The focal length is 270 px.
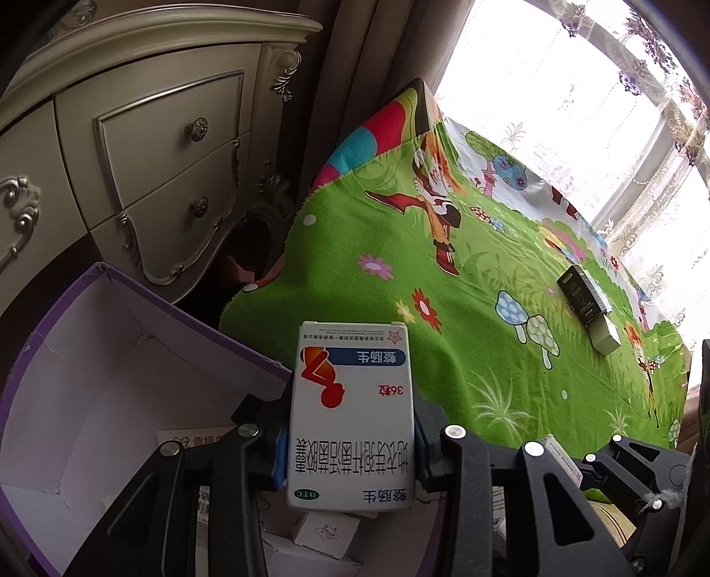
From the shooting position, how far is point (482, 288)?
24.4cm

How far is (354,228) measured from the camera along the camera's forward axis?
0.192m

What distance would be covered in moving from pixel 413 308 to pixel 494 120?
0.583 metres

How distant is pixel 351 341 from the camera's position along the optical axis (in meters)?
0.095

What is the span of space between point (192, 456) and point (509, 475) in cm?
9.8

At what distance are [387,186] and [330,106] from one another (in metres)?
0.244

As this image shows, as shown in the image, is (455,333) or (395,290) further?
(455,333)

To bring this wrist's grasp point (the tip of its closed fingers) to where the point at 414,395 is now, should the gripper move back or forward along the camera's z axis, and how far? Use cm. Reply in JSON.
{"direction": "back", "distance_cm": 3.5}

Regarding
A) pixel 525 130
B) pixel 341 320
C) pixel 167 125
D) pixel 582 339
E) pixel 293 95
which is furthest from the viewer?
pixel 525 130

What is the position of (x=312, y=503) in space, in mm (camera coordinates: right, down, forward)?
(-11, 59, 66)

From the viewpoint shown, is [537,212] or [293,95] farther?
[537,212]

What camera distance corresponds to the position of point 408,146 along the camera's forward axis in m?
0.284

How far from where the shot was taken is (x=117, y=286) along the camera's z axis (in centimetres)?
16.2

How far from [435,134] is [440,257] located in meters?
0.225

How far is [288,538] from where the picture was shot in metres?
0.167

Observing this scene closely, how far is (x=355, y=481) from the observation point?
70mm

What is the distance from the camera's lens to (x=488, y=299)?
23.5cm

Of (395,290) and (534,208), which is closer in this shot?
(395,290)

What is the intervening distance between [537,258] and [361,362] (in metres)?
0.381

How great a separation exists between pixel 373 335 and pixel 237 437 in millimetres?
58

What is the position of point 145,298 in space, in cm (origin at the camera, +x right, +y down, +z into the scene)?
(-14.2, -0.6, 15.1)

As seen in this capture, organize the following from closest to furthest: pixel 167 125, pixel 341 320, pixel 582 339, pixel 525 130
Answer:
pixel 341 320
pixel 167 125
pixel 582 339
pixel 525 130

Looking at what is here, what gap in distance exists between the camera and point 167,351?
0.762 feet

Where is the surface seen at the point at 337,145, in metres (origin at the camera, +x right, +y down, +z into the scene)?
(-0.023, -0.280, 0.416)

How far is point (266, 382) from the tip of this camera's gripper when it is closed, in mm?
66

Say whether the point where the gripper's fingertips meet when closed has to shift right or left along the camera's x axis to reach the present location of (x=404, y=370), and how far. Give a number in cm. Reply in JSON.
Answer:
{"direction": "right", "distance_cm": 1.9}

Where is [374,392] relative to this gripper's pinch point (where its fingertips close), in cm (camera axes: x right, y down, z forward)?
(0.8, -0.7, -4.4)
